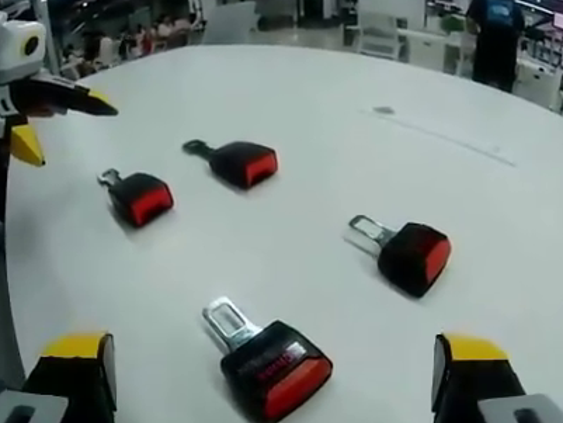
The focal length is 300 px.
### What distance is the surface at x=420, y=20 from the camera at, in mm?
3770 mm

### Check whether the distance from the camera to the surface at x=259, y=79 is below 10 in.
no

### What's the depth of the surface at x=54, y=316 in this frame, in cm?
18 cm

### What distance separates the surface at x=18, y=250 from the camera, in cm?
25 cm

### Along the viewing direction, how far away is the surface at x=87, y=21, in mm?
4436 mm

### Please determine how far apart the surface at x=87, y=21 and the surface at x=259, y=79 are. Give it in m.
6.70 m

